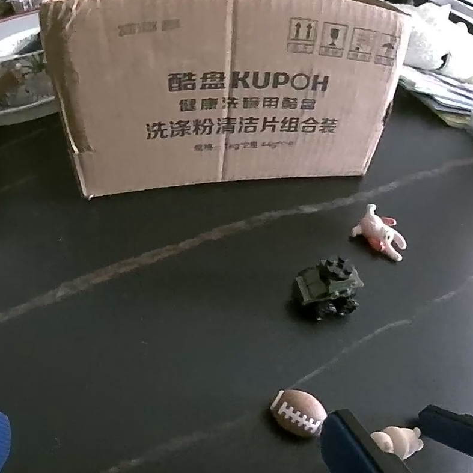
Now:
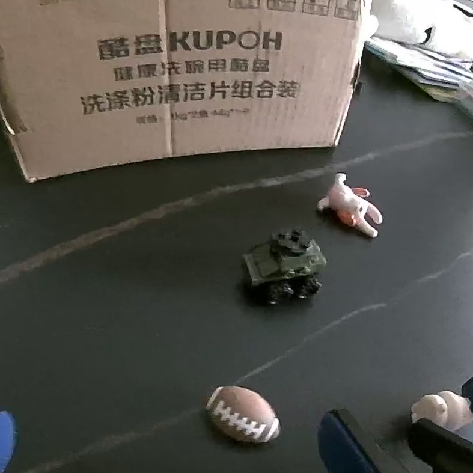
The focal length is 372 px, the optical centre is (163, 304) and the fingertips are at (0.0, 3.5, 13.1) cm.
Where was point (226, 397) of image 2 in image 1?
[288, 398]
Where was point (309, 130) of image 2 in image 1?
[342, 161]
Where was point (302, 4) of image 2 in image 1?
[348, 51]
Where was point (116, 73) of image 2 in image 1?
[181, 104]
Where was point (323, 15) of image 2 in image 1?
[365, 62]
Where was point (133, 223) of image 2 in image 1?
[192, 243]
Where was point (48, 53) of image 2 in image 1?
[121, 81]
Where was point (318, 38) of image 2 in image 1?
[359, 82]
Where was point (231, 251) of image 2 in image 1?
[280, 273]
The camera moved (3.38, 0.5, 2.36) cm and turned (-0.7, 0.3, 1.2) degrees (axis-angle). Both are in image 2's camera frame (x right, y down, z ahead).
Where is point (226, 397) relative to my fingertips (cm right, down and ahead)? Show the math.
Match in image 1: (288, 398)
Lens distortion: too large to triangulate
Estimated depth: about 13.9 cm
Right of the camera = (x - centre x) * depth / focal length = (226 - 163) * 13.9 / 372 = 2.4 cm
Down from the camera = (y - centre y) * depth / focal length = (397 - 304) * 13.9 / 372 = 3.5 cm
From the fingertips = (right, down, depth) - fingertips = (2.4, 3.5, 13.9) - (0.0, 3.5, 13.1) = (2.4, 0.0, 0.8) cm
Would the fingertips close on that exact spot? maybe
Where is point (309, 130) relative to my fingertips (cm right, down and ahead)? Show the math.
Match in image 1: (342, 161)
Lens distortion: too large to triangulate
Estimated depth: about 22.8 cm
Right of the camera: about 10.3 cm
Down from the camera: about -12.3 cm
From the fingertips = (right, down, depth) - fingertips = (10.3, -12.3, 22.8) - (0.0, 3.5, 13.1) = (10.3, -15.8, 9.7) cm
Would the fingertips close on that exact spot? no
